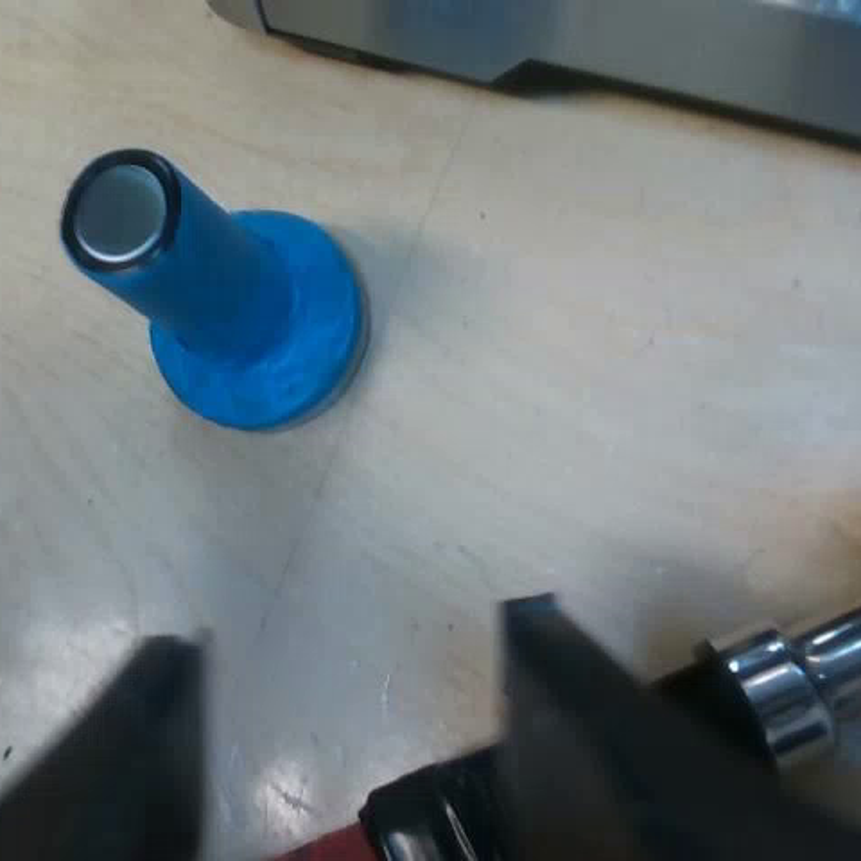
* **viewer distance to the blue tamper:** 209mm
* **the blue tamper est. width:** 42mm
